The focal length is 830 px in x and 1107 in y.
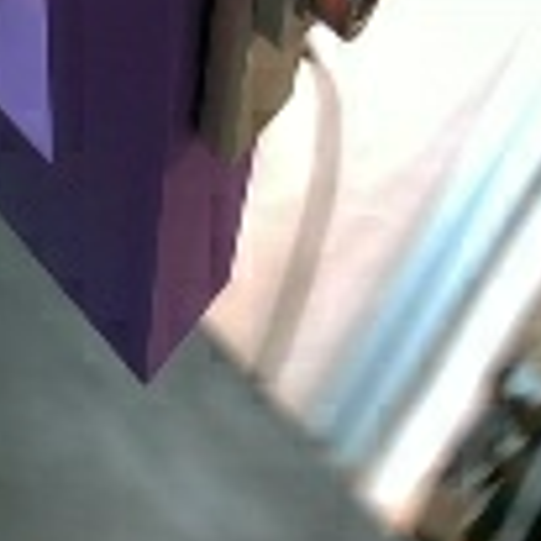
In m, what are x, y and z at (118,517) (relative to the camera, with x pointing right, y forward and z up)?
(-0.090, 0.487, -0.110)

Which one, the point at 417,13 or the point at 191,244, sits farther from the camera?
the point at 417,13

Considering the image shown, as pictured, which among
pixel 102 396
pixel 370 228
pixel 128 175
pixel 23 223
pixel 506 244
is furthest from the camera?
pixel 370 228

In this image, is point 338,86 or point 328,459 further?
point 338,86

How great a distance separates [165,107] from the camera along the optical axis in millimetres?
130

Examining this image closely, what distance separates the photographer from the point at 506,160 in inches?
21.79

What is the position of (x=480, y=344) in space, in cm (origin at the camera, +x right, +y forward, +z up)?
(13.5, 58.3, -3.5)

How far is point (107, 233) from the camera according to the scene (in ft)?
0.531

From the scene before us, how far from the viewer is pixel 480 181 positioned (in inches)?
22.06

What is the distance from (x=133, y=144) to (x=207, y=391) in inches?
15.92

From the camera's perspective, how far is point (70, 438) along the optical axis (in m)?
0.499

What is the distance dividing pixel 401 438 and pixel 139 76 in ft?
1.591

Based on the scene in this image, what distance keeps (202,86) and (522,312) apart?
482 millimetres

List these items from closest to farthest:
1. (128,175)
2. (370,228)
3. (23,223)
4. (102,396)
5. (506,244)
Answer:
(128,175) → (23,223) → (102,396) → (506,244) → (370,228)

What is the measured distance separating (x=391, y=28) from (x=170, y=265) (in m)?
0.469

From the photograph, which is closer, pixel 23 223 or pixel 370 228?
pixel 23 223

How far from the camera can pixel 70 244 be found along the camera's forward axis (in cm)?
17.4

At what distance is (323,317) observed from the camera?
2.014 ft

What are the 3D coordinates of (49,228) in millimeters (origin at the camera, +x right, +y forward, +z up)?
(-49, 177, 7)

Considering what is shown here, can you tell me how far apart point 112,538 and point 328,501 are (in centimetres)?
13.4

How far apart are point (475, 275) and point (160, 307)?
0.431 m

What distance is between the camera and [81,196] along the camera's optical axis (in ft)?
0.530

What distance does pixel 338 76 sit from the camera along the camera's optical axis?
0.608 meters
